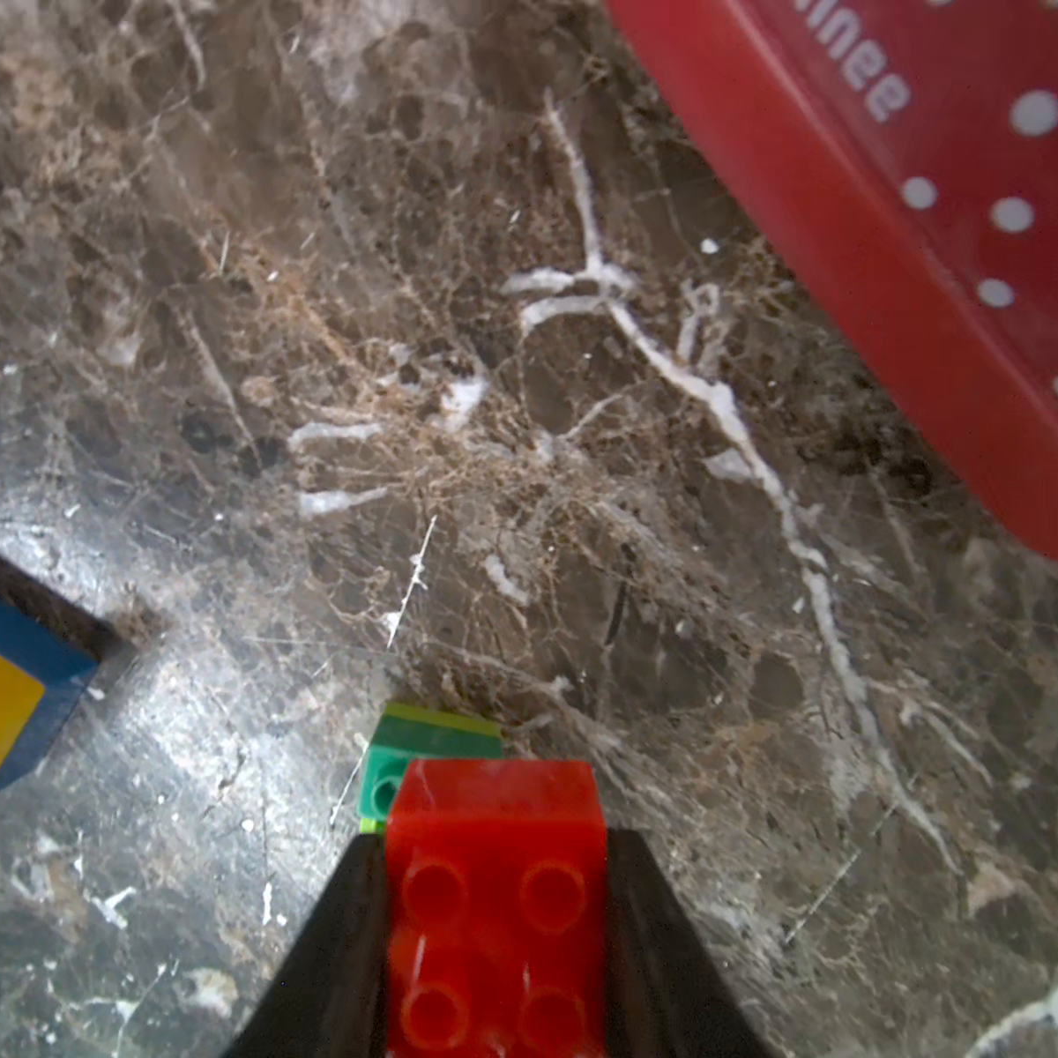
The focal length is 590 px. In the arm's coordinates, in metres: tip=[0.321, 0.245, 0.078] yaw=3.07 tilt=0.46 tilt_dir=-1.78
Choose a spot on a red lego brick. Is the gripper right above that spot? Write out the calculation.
Red lego brick: at (496, 897)
Going straight down, the gripper lands at: (501, 864)
Error right in the image ≈ -0.001 m
Error up in the image ≈ 0.003 m
Image right, in the arm's axes = (cos(yaw), sin(yaw)) = (cos(3.07), sin(3.07)) = (-0.997, 0.072)
Image up, in the arm's axes = (-sin(yaw), cos(yaw)) = (-0.072, -0.997)
Move = error right * image right + error up * image up = -0.001 * (-0.997, 0.072) + 0.003 * (-0.072, -0.997) = (0.001, -0.003) m
Target = tip + move = (0.321, 0.245) + (0.001, -0.003) = (0.322, 0.242) m
Distance to move = sqrt(0.001^2 + (-0.003)^2) = 0.003 m
Lined up (within 0.02 m)? 0.003 < 0.02, so yes
